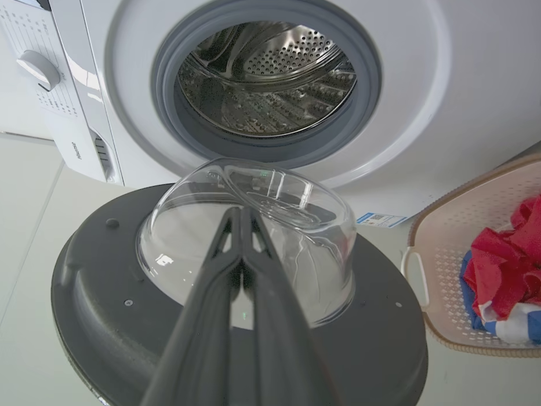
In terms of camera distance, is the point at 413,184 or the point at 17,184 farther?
the point at 17,184

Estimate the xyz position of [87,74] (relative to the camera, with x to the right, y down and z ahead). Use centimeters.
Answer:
(-25.5, -18.1, 36.9)

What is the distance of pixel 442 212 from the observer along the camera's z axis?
1.808 ft

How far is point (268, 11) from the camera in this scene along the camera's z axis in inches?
12.59

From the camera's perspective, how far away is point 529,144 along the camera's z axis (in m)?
0.504

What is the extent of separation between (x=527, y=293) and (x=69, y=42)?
685mm

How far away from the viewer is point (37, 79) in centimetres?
37.1

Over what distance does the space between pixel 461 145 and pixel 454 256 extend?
21.6 cm

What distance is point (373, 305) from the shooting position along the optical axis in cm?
33.3

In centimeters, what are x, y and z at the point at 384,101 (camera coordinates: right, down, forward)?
(16.6, -15.0, 44.1)

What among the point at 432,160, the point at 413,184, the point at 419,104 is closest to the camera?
the point at 419,104

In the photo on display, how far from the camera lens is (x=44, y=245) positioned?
932mm

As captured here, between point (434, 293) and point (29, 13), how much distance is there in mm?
740

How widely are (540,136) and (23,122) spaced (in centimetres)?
163.8

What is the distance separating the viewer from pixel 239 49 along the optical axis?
73.3 centimetres

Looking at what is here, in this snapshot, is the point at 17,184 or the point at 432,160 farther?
the point at 17,184

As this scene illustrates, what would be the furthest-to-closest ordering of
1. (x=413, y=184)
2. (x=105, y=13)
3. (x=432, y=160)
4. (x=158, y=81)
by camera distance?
(x=413, y=184)
(x=432, y=160)
(x=158, y=81)
(x=105, y=13)

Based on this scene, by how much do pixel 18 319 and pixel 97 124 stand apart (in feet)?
2.551

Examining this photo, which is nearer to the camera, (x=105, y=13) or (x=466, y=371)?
(x=105, y=13)

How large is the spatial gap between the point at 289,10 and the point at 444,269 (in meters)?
0.521

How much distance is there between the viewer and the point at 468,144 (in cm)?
50.2

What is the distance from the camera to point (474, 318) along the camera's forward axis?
1.717 ft

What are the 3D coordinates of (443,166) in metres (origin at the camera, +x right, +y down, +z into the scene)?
(0.317, -0.067, 0.562)
